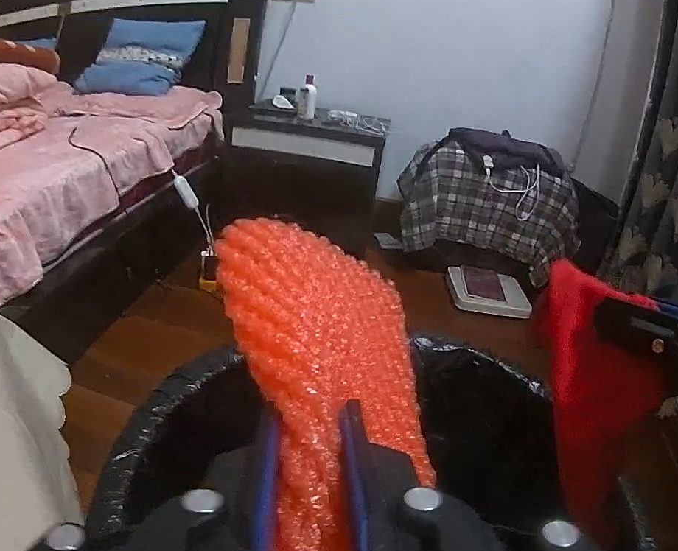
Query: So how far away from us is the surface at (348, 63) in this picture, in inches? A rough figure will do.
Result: 62 in, roughly.
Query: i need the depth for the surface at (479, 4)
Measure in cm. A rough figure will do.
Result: It's roughly 140 cm from the lens.
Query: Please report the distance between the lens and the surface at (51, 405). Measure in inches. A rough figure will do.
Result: Depth: 14 in.
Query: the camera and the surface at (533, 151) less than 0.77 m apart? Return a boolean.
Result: False
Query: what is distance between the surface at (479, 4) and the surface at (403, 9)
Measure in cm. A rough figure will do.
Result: Estimated: 29 cm.
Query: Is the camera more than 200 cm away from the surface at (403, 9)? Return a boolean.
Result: False
